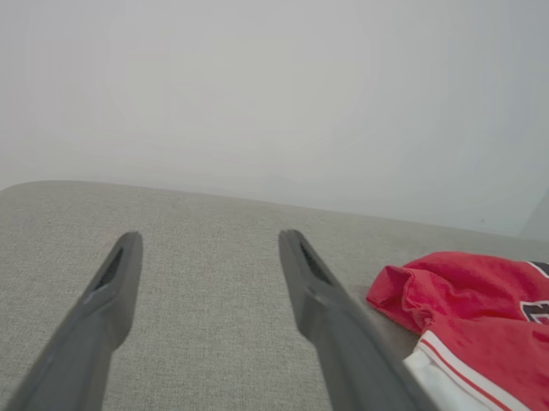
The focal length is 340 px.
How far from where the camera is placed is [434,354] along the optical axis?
25.0 cm

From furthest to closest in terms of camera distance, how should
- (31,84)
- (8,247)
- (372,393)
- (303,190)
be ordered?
1. (303,190)
2. (31,84)
3. (8,247)
4. (372,393)

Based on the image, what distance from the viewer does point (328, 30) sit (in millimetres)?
574

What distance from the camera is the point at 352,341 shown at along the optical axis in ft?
0.229

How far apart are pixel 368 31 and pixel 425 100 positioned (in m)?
0.170

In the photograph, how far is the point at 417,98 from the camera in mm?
661

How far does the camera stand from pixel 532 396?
0.755 feet

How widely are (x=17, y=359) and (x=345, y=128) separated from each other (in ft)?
1.960

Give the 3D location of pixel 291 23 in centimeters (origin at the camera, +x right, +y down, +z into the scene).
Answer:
(2.7, -29.7, 55.6)

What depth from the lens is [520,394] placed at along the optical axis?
231mm

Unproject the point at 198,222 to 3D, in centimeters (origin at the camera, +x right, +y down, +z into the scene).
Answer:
(-9.5, 2.2, 42.2)

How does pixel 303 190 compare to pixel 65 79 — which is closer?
pixel 65 79

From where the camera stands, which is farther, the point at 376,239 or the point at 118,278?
the point at 376,239

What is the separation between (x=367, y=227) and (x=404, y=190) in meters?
0.291

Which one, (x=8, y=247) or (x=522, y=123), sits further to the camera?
(x=522, y=123)

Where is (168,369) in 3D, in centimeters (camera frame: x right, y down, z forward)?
(-7.7, 12.0, 24.4)

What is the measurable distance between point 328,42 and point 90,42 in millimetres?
393

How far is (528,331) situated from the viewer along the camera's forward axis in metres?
0.252

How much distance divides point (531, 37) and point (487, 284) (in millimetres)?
561

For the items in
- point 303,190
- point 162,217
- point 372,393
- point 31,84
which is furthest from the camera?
point 303,190

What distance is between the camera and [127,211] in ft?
1.380

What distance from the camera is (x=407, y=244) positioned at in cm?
47.5

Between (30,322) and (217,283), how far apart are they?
16.2 centimetres
